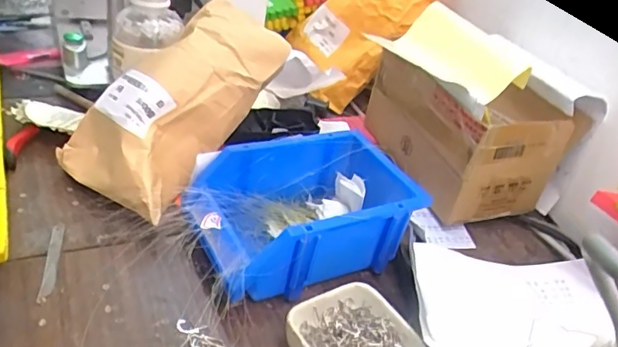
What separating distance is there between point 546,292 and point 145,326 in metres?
0.359

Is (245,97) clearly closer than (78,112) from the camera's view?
Yes

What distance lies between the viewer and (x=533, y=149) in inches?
19.53

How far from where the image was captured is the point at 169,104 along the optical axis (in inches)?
18.06

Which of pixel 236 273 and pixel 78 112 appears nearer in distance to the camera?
pixel 236 273

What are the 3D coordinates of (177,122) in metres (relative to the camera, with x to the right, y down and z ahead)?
(-0.121, -0.047, 0.473)

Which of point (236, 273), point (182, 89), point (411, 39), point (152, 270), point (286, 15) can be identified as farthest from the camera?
point (286, 15)

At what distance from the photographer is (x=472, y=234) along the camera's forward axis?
1.771 feet

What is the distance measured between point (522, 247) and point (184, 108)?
37.1 cm

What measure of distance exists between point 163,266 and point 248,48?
216 millimetres

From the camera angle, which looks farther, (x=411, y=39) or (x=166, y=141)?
(x=411, y=39)

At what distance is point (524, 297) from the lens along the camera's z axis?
48.5 cm

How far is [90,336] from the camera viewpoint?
364 millimetres

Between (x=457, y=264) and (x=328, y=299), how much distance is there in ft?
0.571

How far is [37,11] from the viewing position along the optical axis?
0.813 metres

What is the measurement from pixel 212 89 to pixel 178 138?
0.055 m

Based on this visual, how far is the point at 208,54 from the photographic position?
0.477 m

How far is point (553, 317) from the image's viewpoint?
1.564 ft

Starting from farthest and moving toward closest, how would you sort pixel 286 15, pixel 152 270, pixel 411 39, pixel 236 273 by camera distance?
pixel 286 15, pixel 411 39, pixel 152 270, pixel 236 273

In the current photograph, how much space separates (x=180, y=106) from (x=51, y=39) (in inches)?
15.11

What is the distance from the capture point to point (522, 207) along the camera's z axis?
1.804 feet

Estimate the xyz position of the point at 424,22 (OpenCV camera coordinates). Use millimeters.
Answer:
(128, -169, 575)

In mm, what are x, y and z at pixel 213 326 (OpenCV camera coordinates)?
(-71, 114, 382)
